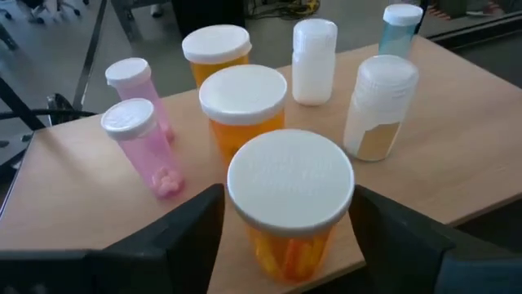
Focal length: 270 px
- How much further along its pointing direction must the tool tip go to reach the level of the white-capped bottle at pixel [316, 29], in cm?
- 11.0 centimeters
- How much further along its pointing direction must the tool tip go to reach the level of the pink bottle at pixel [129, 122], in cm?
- 2.8 centimeters
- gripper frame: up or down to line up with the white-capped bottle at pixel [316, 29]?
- up
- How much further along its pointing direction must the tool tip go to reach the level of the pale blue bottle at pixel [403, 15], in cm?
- 12.2 centimeters
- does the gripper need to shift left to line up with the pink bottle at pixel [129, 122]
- yep
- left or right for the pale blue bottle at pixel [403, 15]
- right
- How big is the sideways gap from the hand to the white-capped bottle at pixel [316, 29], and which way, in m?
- 0.027 meters right
